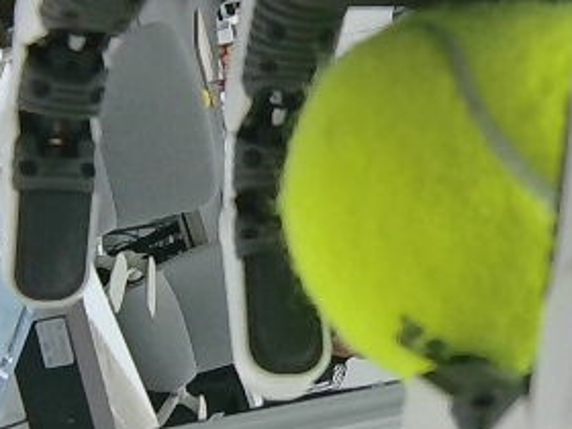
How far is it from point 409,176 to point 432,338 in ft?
0.06

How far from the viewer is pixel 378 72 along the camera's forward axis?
0.11 m

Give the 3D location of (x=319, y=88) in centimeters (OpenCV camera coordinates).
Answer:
(0.4, -1.5, 11.3)

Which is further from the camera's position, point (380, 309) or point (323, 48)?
point (323, 48)

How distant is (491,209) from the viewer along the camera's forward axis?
10.2 cm

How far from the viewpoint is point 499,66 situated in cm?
10.1

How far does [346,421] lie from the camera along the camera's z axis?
22.90 inches

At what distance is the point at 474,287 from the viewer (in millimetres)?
103

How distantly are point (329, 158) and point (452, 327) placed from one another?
24 millimetres

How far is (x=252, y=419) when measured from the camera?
597 millimetres

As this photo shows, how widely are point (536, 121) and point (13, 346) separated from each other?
814 mm

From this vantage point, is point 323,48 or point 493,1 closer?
point 493,1

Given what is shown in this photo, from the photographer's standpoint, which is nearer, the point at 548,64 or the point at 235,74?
the point at 548,64

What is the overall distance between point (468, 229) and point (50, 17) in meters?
0.10

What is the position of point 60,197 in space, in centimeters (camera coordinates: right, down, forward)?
(-4.5, -0.3, 19.0)

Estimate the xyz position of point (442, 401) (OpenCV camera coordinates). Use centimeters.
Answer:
(1.6, 1.9, 9.6)

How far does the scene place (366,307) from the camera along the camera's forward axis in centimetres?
11.0

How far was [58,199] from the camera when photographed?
191 mm

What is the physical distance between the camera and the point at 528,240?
4.00 inches

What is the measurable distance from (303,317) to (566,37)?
0.336ft
